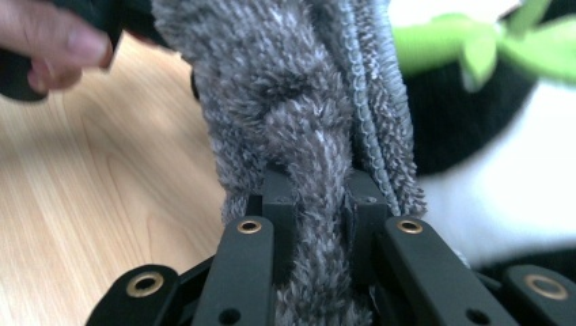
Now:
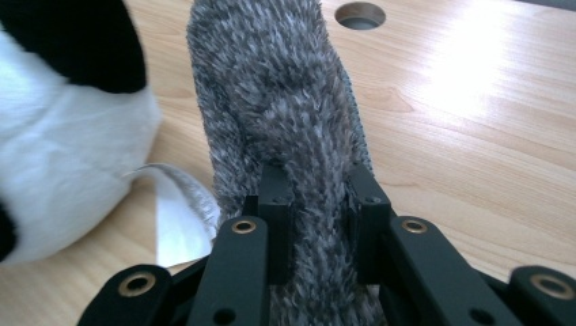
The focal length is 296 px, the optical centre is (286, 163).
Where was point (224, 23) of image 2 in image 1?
moved
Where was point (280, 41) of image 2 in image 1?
moved
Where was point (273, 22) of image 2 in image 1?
moved
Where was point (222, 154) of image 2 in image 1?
moved
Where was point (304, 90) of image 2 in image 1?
moved
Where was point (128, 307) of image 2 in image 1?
on the gripper
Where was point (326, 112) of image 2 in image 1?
moved
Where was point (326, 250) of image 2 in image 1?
moved
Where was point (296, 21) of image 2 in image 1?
moved
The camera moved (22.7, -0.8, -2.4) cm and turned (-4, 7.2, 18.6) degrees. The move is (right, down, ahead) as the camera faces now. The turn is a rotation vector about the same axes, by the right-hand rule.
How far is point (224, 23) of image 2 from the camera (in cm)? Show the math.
In image 1: it moved, so can't triangulate
Depth ≈ 9.3 cm
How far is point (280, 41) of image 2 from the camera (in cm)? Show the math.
In image 1: it moved, so can't triangulate
Depth ≈ 8.9 cm
